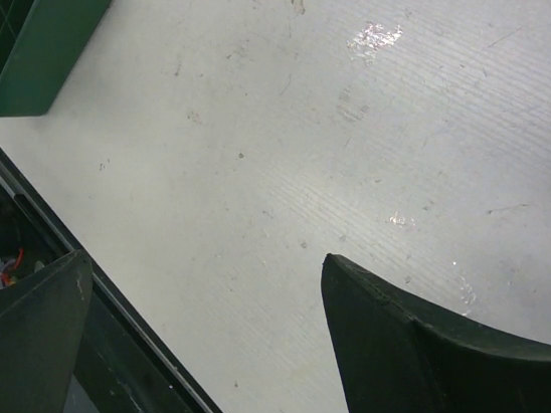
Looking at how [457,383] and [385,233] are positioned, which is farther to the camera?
[385,233]

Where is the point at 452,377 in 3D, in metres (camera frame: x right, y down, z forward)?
(0.028, 0.027, 0.074)

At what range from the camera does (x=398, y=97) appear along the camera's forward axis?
30.8 centimetres

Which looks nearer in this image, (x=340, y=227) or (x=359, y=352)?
(x=359, y=352)

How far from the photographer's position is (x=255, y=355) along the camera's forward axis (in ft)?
1.281

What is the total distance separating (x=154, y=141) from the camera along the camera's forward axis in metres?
0.434

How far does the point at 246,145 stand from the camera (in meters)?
0.375

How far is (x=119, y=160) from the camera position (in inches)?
18.32

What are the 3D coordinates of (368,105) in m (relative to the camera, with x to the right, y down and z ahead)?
(0.064, -0.071, 0.319)

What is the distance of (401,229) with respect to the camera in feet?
1.033

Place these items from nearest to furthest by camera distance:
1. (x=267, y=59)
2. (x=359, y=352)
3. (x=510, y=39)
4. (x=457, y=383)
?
1. (x=457, y=383)
2. (x=359, y=352)
3. (x=510, y=39)
4. (x=267, y=59)

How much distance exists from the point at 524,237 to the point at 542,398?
0.816 ft

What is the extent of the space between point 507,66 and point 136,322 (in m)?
0.414

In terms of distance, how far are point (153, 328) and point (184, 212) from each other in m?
0.141

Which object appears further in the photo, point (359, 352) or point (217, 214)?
point (217, 214)

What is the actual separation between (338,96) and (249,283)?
17.3cm

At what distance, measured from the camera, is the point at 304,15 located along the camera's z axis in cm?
33.7

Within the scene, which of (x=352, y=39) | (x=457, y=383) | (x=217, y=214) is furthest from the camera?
(x=217, y=214)

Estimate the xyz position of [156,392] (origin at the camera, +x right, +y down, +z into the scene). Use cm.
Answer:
(-13.1, 20.6, 46.7)

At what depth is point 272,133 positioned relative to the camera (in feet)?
1.182

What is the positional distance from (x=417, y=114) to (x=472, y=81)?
35mm

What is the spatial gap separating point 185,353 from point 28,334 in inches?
14.57

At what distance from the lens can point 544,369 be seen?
0.182ft
